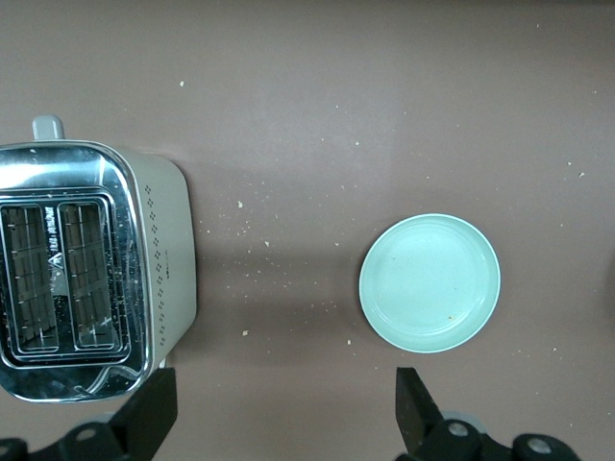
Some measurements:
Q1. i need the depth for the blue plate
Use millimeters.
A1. 532 mm.

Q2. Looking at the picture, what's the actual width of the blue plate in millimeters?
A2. 200 mm.

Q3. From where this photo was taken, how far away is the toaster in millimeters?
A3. 368 mm.

